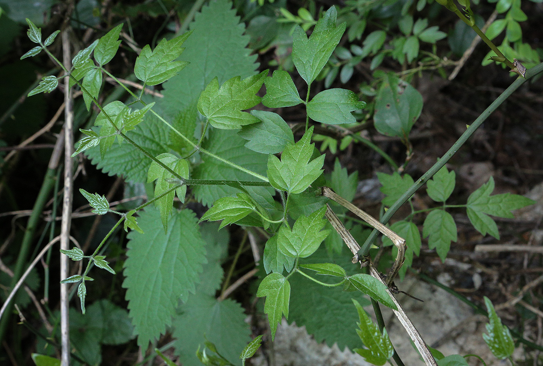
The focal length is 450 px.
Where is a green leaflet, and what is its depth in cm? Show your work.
Pixel: (161, 270)
Opposite edges: (141, 345), (176, 211)
Apparent span = √((176 - 141)² + (345 - 211)²) = 138 px
Real span ≈ 9.0 cm
Depth = focal length · real span / apparent span = 450 · 9.0 / 138 = 29.3 cm
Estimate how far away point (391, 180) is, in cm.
28.0
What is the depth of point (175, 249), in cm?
29.0
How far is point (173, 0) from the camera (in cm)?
40.4
